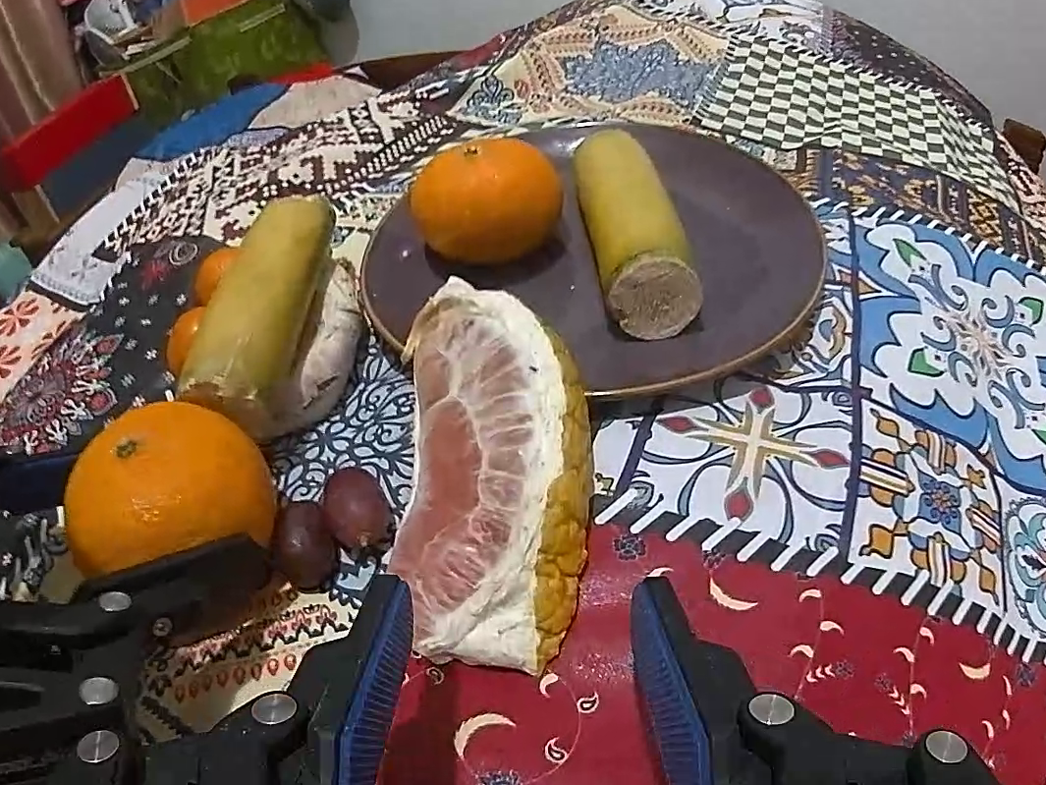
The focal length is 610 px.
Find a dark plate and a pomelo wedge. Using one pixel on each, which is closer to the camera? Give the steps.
Dark plate: pixel (755, 233), depth: about 23.5 cm
Pomelo wedge: pixel (493, 531), depth: about 15.0 cm
Depths: 15.0 < 23.5
Closer: pomelo wedge
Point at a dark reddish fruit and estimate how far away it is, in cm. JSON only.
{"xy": [357, 508], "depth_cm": 16.7}
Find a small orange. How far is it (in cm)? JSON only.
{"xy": [487, 197], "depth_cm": 22.4}
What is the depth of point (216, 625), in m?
0.135
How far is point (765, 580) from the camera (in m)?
0.148
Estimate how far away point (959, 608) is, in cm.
13.6
